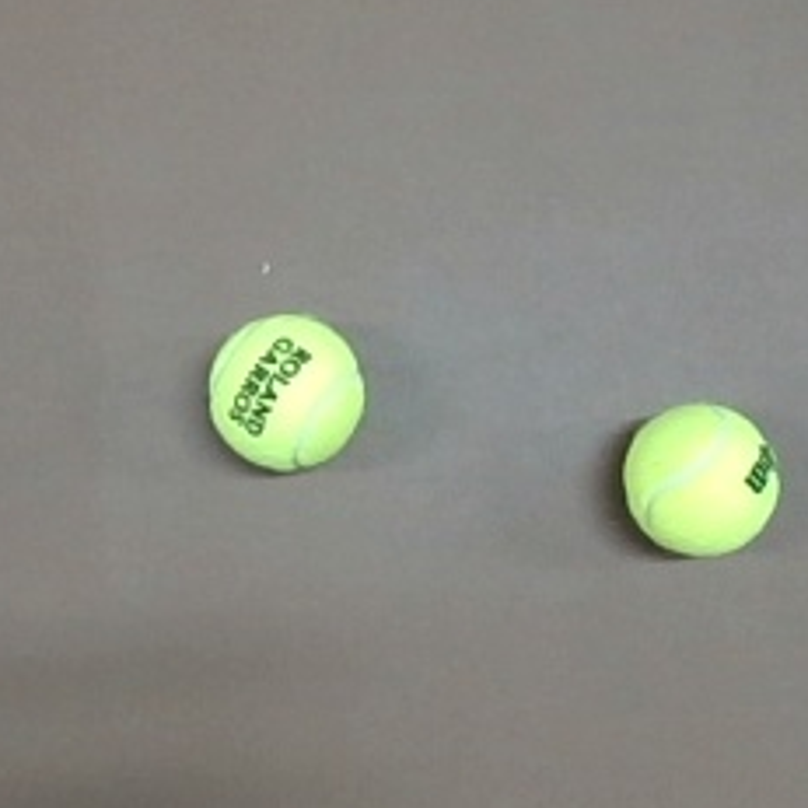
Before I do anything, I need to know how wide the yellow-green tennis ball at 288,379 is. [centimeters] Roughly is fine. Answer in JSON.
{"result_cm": 6}
